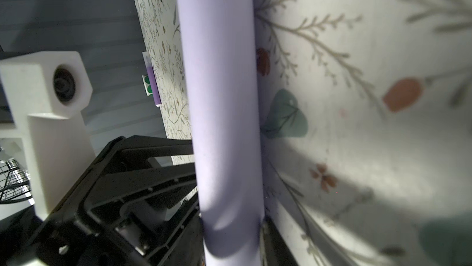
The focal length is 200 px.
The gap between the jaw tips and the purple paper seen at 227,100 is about 6 centimetres.
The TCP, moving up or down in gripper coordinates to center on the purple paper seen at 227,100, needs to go 6 centimetres up.
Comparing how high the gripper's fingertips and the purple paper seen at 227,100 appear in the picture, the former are lower.
